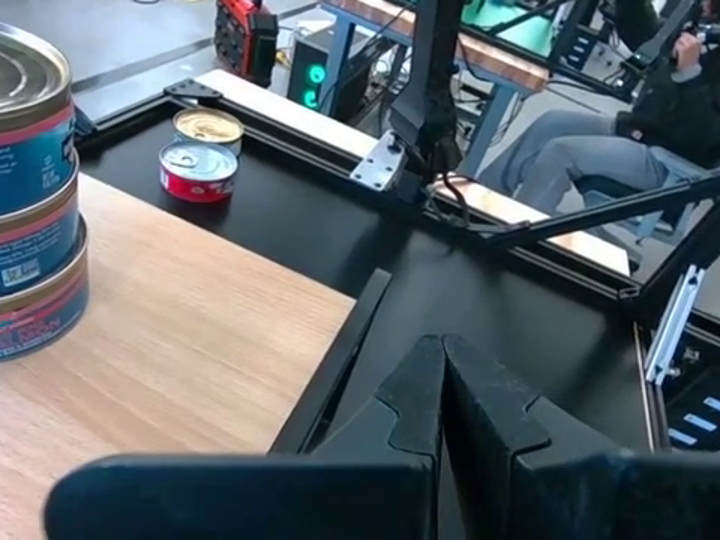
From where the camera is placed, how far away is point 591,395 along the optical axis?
517 mm

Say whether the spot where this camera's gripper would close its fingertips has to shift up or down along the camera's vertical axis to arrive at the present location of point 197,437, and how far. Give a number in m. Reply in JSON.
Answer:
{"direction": "down", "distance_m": 0.057}

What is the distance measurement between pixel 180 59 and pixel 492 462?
325.7cm

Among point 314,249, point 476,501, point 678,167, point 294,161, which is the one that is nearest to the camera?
point 476,501

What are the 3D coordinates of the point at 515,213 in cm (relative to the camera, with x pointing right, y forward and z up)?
(24.7, 75.4, 8.9)

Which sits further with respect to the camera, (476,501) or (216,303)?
(216,303)

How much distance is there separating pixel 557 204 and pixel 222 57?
2.204m

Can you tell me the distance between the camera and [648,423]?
1.657 ft

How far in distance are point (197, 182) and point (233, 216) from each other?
5.5 cm

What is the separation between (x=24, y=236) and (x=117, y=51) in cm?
306.3

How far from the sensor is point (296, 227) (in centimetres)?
60.9

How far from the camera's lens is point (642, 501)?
0.109 feet

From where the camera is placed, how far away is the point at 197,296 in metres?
0.291

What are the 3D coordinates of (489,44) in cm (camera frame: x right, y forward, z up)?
(42.6, 156.0, 73.9)

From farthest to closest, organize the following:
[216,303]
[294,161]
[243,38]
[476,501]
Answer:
[243,38] → [294,161] → [216,303] → [476,501]

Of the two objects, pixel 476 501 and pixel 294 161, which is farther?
pixel 294 161

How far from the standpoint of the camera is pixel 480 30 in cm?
158.3

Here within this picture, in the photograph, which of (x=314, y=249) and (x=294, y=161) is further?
(x=294, y=161)

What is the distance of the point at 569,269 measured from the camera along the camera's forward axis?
665 millimetres

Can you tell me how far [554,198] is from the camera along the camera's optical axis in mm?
1751

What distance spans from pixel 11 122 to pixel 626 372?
60.7 cm

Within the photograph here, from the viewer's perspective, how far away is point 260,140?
71.4 cm

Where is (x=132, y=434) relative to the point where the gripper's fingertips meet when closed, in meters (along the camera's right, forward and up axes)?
(-0.120, 0.116, -0.053)

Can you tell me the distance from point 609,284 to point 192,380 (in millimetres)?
608

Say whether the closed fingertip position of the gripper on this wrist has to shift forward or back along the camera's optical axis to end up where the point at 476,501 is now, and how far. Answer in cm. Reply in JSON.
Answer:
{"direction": "back", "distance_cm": 3.4}

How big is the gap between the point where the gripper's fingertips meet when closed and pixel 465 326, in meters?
0.457

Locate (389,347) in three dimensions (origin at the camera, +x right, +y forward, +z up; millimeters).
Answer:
(31, 500, -80)
